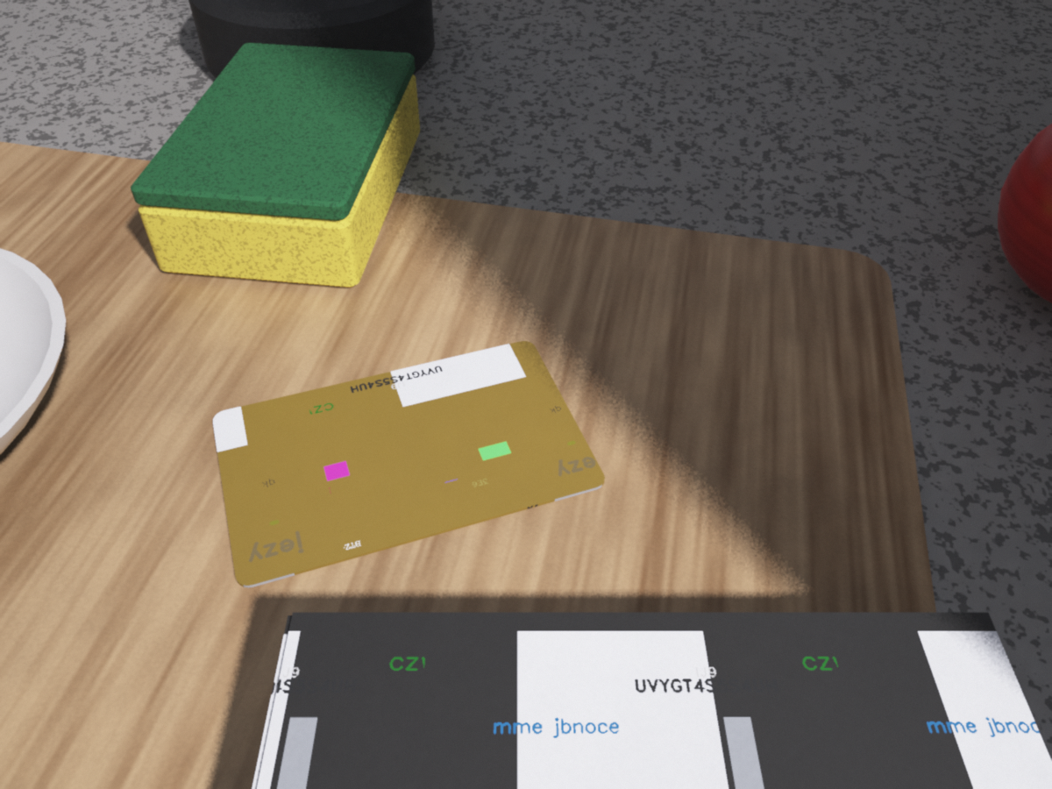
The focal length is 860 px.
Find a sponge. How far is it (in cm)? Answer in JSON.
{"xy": [283, 166], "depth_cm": 24.6}
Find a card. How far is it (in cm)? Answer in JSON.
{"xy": [395, 460], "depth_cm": 20.9}
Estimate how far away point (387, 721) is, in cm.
13.4
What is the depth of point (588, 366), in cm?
23.4
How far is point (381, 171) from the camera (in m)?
0.268
